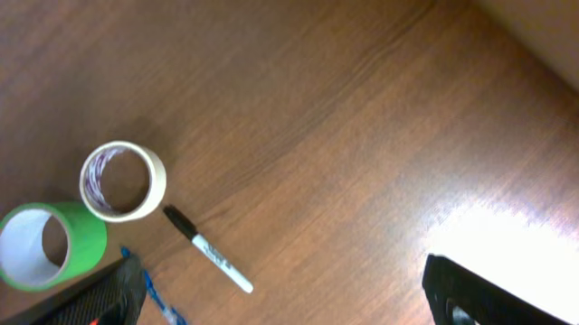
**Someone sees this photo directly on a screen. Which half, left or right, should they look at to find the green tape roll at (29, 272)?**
left

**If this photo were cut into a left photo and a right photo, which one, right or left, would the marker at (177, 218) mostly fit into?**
left

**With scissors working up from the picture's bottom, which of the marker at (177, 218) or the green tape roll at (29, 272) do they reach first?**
the green tape roll

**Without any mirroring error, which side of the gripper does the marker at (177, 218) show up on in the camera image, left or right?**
left

